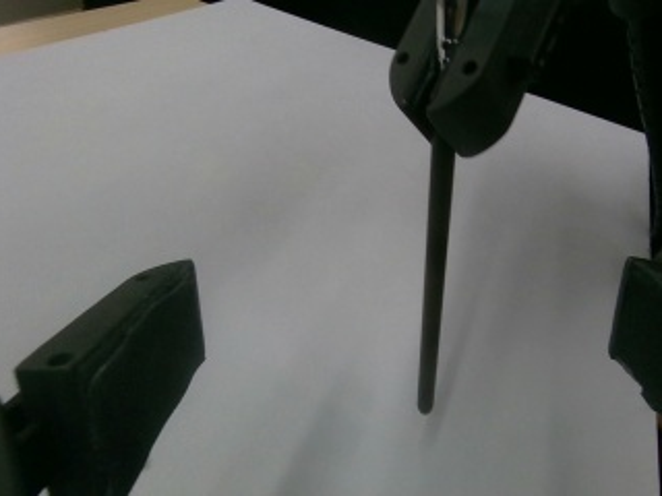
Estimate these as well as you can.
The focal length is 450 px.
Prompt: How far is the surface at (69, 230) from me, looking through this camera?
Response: roughly 23.8 centimeters

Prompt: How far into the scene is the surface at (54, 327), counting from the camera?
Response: roughly 19.6 centimeters

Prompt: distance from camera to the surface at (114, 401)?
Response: roughly 6.4 centimeters

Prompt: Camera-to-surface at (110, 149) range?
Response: roughly 29.3 centimeters

